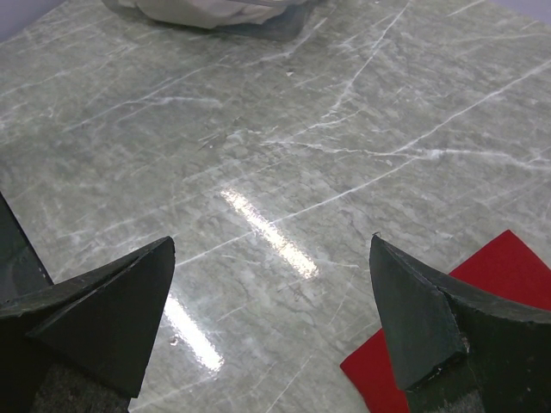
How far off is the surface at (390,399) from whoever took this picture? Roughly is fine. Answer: 11 in
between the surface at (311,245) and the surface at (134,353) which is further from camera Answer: the surface at (311,245)
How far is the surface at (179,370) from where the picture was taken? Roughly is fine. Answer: 13 in
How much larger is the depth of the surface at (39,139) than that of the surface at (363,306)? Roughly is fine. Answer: 7 in
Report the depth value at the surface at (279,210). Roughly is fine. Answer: 16 in
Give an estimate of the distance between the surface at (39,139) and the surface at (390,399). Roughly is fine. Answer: 23 in
